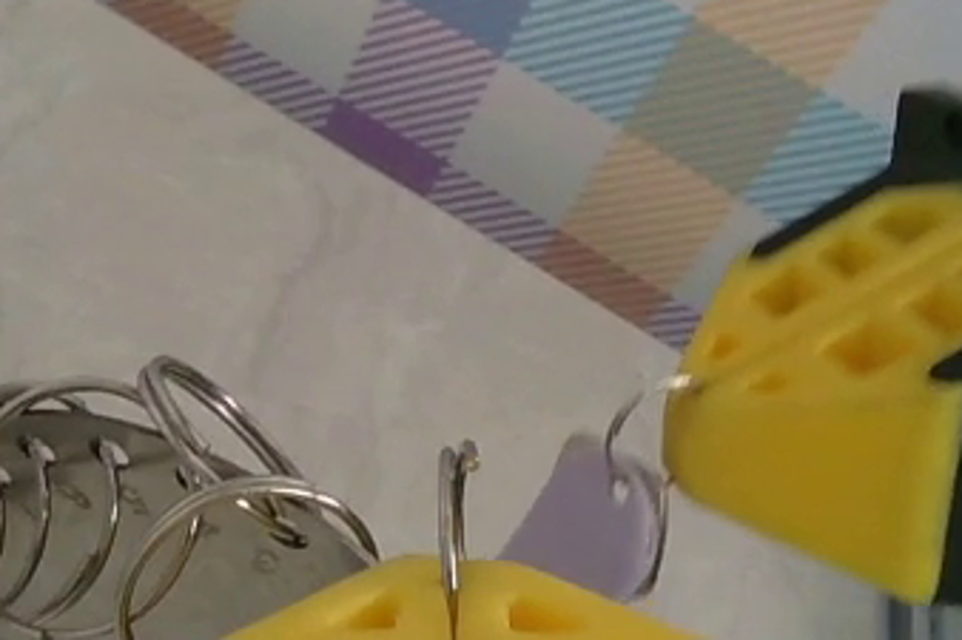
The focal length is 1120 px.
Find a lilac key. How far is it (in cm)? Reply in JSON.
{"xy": [593, 536], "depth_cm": 17.0}
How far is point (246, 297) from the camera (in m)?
0.571
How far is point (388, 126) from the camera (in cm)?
77.2
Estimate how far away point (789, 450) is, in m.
0.153
